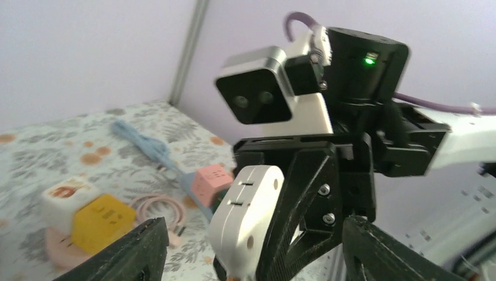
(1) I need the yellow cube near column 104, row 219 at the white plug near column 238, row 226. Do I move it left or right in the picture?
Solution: Right
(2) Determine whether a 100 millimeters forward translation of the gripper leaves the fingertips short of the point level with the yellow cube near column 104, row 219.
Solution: Yes
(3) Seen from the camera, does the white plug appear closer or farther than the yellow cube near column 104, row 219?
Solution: Closer
